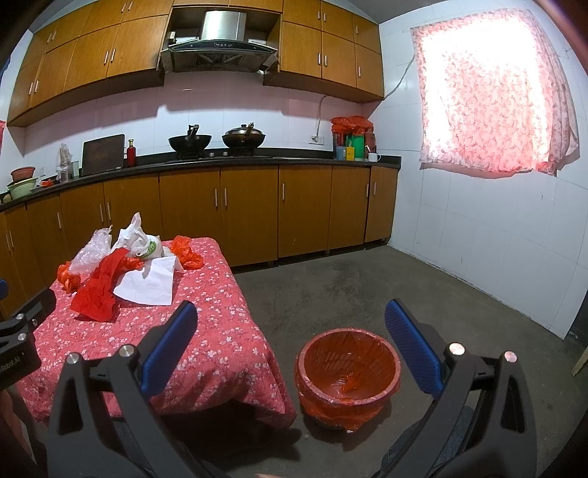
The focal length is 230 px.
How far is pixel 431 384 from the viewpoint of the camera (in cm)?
6.2

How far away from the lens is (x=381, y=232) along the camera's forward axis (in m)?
1.988

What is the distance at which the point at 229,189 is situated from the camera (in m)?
1.328

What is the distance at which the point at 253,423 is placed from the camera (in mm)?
406

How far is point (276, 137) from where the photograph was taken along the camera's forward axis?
188.7 centimetres

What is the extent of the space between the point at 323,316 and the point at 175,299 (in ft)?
2.889

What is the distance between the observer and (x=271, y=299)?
1.272 m

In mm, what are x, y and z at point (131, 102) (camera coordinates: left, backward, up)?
(1343, -1242, 1146)

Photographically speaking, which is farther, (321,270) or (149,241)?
(321,270)

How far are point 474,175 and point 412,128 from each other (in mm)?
714

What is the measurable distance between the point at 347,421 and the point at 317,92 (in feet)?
7.859

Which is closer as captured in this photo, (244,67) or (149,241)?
(149,241)

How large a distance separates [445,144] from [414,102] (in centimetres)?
52.6

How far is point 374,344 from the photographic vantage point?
605 millimetres

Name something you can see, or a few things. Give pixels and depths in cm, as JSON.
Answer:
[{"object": "orange bag", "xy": [347, 371], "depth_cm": 65.9}]

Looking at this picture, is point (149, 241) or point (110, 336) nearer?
point (110, 336)

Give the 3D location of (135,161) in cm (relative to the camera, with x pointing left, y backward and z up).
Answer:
(125.6, -139.6, 62.7)

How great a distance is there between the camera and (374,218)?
1897 millimetres
